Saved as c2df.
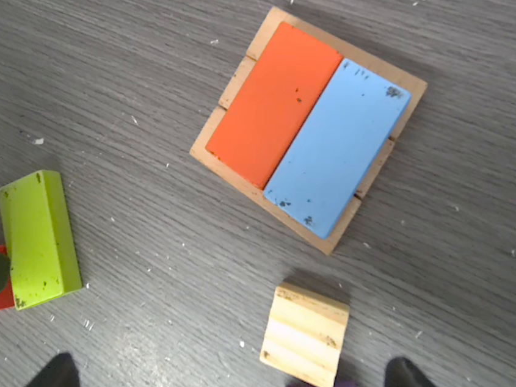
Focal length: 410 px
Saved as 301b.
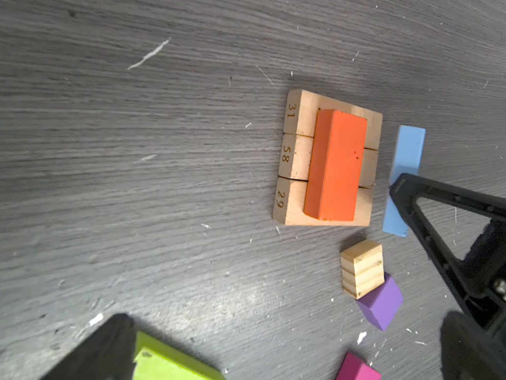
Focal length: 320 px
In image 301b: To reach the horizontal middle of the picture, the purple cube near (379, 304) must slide left.
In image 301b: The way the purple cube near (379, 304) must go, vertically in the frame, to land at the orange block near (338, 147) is up.
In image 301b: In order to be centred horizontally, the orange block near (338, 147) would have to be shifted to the left.
